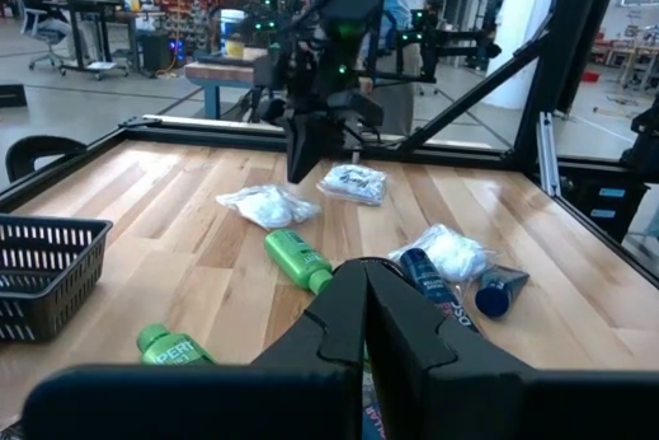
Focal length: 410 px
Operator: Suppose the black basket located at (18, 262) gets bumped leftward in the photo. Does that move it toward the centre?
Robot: No
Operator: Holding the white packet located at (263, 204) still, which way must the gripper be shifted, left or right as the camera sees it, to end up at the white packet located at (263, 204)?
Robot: Left
